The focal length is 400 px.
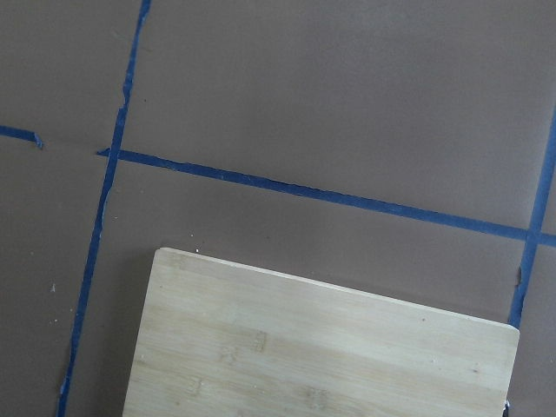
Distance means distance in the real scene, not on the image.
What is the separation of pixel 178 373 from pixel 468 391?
0.262 meters

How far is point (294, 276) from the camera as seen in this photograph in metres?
0.377

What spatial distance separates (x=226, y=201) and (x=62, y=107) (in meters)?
0.198

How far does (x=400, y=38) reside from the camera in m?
0.377

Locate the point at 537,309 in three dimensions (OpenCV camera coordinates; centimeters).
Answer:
(23.1, 9.2, 35.9)

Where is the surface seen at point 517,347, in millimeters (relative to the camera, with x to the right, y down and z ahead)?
(214, 126, 360)

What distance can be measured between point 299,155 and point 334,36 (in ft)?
0.389

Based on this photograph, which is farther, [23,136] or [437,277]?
[23,136]

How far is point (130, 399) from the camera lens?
38.2 centimetres

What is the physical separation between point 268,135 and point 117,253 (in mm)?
191

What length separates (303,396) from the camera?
365mm

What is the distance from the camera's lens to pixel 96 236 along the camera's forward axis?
0.405 metres

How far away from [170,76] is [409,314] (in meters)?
0.321

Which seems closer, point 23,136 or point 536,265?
point 536,265

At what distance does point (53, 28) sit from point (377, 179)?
14.37 inches

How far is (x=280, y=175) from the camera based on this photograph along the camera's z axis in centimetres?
38.7

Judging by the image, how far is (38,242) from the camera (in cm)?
41.1

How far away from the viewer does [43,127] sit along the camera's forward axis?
41.3 centimetres

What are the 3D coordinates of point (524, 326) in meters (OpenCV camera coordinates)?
(0.220, 0.107, 0.360)

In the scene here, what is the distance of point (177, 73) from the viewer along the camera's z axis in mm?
400
